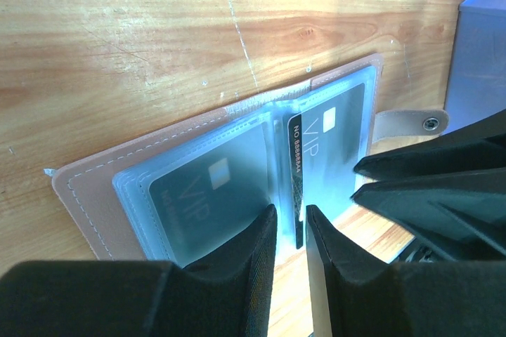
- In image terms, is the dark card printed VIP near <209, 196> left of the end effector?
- yep
